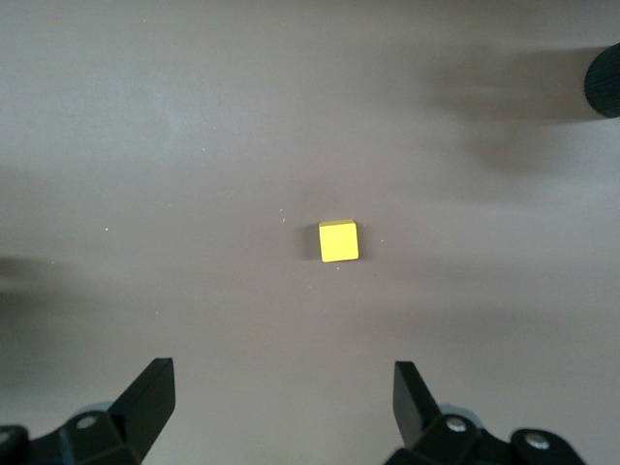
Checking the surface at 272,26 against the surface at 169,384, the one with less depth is the surface at 169,384.
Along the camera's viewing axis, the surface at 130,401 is 0.117 m out.
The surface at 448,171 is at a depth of 0.536 m.
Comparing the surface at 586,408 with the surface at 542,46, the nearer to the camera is the surface at 542,46.
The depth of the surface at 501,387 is 0.589 m.
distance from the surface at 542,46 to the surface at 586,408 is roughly 0.554 m
